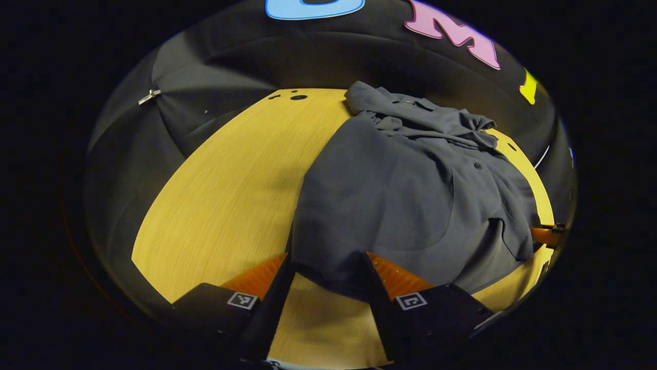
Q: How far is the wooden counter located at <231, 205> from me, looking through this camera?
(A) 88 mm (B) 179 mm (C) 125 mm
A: B
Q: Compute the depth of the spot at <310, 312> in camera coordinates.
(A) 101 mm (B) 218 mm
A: A
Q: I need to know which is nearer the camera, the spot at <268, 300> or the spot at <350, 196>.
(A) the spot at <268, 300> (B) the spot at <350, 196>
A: A
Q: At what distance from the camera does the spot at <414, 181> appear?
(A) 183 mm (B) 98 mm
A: A
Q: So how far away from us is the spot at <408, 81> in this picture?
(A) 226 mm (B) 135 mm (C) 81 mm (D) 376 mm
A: D
